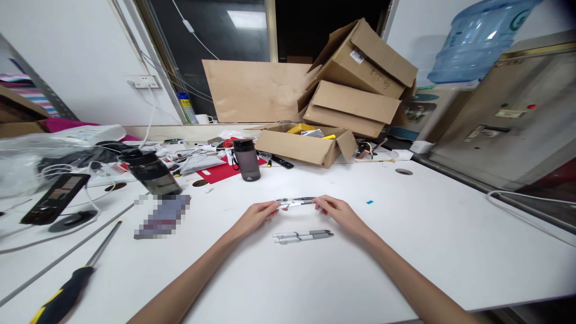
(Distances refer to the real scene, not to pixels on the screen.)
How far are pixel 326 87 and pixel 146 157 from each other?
84.8 centimetres

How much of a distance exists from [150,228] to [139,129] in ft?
3.97

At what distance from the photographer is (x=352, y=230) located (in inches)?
11.74

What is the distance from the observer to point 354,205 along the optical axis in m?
0.46

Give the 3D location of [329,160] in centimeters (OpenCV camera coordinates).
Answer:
(16.4, 0.5, 66.2)

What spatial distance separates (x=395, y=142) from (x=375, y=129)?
40.2cm

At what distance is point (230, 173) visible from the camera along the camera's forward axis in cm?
64.9

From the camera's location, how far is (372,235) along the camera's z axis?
28.4 cm

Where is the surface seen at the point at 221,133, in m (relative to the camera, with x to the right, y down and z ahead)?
(-0.513, -0.253, 1.000)

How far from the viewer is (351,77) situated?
0.69 meters

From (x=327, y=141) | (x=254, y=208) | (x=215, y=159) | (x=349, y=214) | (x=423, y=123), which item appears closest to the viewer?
(x=349, y=214)

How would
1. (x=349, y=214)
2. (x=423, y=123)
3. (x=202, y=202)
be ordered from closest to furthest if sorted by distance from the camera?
(x=349, y=214) → (x=202, y=202) → (x=423, y=123)

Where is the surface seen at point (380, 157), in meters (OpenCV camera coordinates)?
(0.489, -0.018, 0.802)

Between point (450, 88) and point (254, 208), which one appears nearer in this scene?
point (254, 208)

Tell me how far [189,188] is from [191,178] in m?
0.09

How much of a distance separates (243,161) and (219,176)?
192mm

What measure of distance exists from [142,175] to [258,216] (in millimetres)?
390

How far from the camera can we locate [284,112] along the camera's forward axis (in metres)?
1.11

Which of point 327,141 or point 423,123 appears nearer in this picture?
point 327,141

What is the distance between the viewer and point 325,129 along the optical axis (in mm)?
862

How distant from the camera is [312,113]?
802 millimetres

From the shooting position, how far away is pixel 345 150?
2.055 feet

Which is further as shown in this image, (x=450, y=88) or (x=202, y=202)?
(x=450, y=88)
